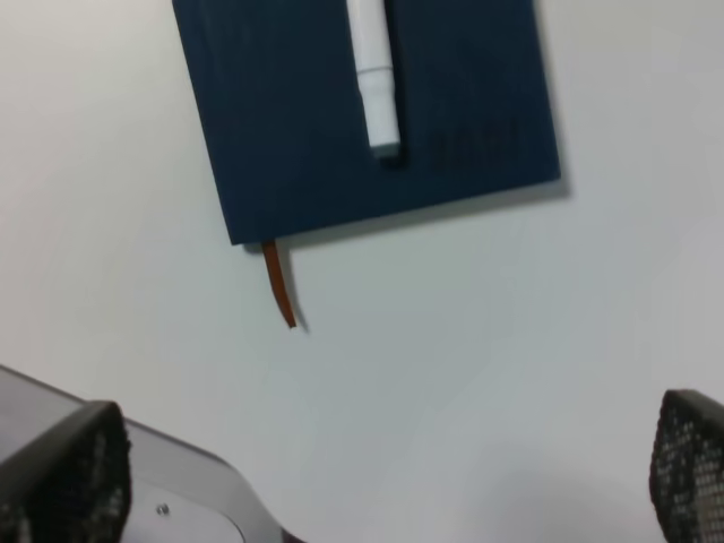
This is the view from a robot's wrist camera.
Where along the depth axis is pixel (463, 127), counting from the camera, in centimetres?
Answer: That's 31.9 cm.
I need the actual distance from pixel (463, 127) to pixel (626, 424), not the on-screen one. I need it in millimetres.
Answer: The distance is about 172 mm.
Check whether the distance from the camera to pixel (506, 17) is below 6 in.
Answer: No
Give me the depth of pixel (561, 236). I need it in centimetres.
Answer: Approximately 34.4 cm.
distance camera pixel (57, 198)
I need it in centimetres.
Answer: 34.4 cm from the camera.
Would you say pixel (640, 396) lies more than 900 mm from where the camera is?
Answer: No
